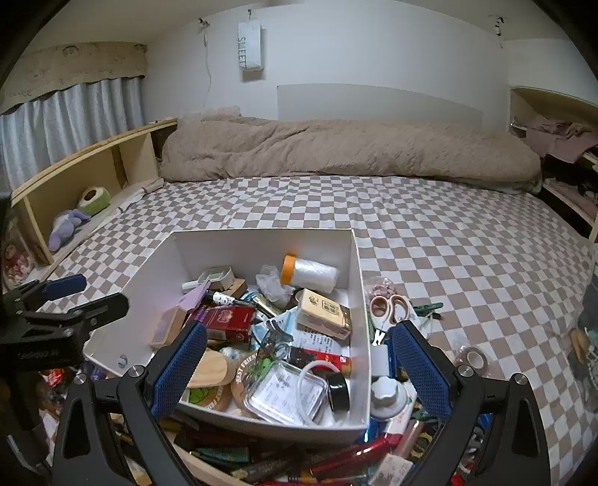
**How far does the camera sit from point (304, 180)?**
85.9 cm

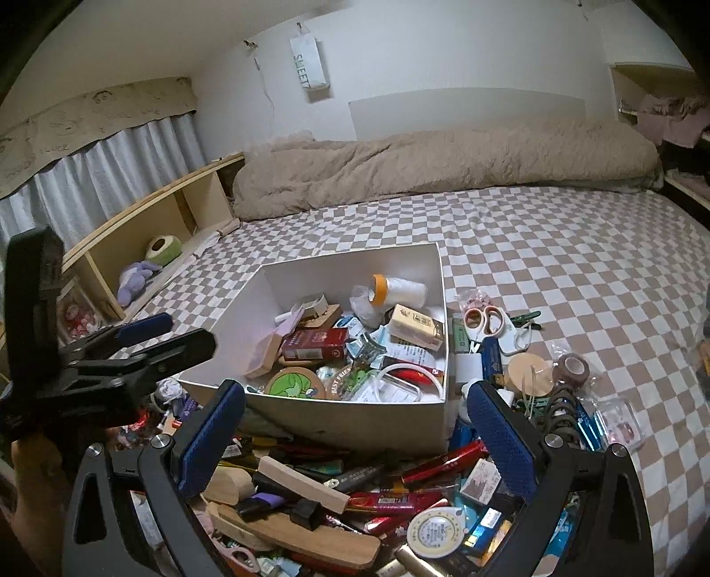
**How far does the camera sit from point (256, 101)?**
103.9 cm

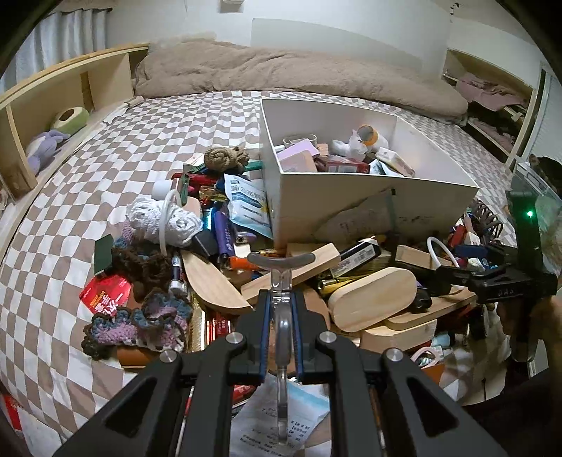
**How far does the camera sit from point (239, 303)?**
17.9 cm

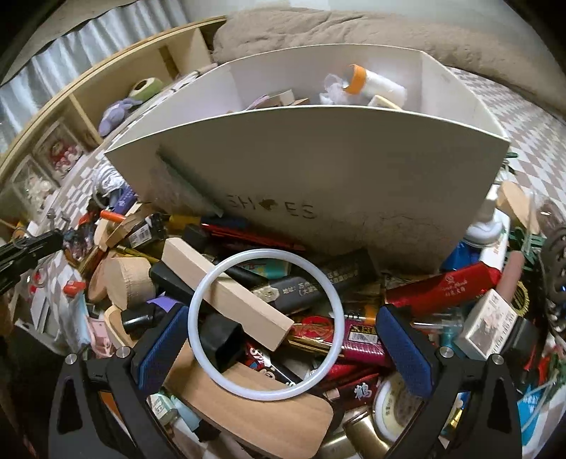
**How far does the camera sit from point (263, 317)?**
10.6 cm

